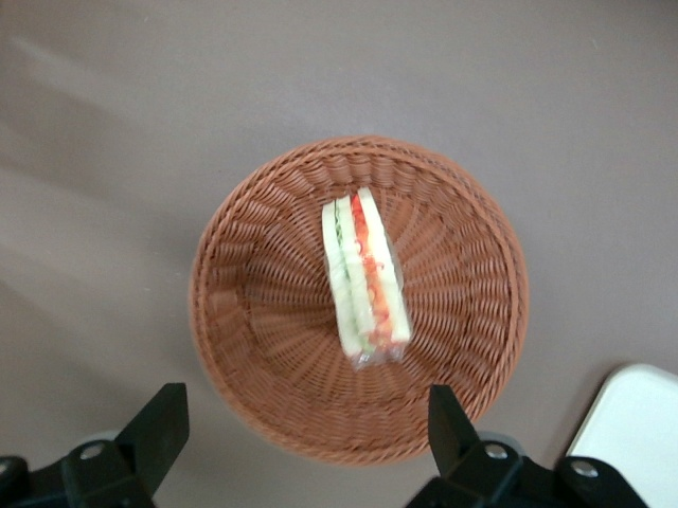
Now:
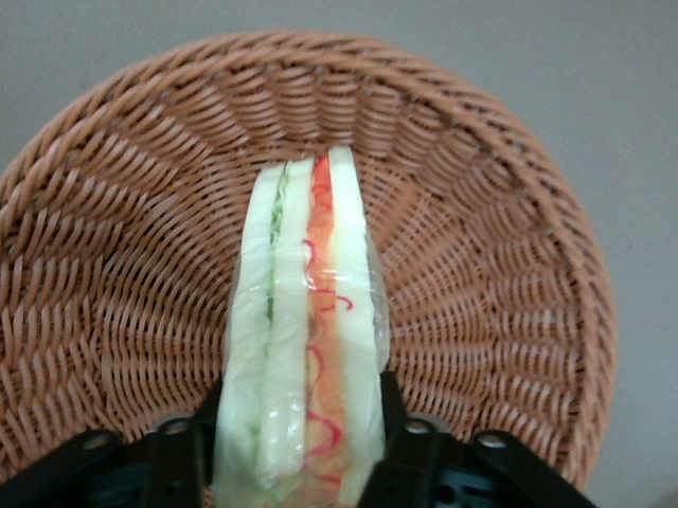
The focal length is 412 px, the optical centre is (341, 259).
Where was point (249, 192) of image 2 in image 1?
[319, 217]
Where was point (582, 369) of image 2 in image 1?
[510, 289]
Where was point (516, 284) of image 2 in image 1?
[474, 248]
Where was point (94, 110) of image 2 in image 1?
[245, 192]
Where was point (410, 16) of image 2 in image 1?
[395, 101]
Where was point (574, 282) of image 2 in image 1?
[499, 244]
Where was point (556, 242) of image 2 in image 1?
[487, 225]
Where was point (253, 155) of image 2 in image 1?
[318, 196]
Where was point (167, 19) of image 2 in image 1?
[260, 127]
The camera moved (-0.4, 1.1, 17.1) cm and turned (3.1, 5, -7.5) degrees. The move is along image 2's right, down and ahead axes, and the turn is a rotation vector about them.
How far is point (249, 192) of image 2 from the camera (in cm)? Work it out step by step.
Match in image 1: (319, 217)
Lens distortion: small
Without the rotation = (319, 217) rotated by (-3.1, -5, 7.5) degrees = (287, 234)
Disparity in y = 234 − 192 = 42 px
Pixels from centre = 234 − 259 = -25 px
Depth = (focal length × move down − pixels from centre × move ahead) / disparity = (412 × 1.1 − (-25) × 17.1) / 42 = (453.2 − (-427.5)) / 42 = 880.7 / 42 = 21.0 cm
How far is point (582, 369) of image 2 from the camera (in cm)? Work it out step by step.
Match in image 1: (510, 289)
Lens distortion: small
Without the rotation = (510, 289) rotated by (-3.1, -5, 7.5) degrees = (464, 329)
Disparity in x = 464 − 582 = -118 px
Pixels from centre = 464 − 341 = 123 px
Depth = (focal length × move right − pixels from centre × move ahead) / disparity = (412 × (-0.4) − 123 × 17.1) / (-118) = (-164.8 − 2103.3) / (-118) = -2268.1 / (-118) = 19.2 cm
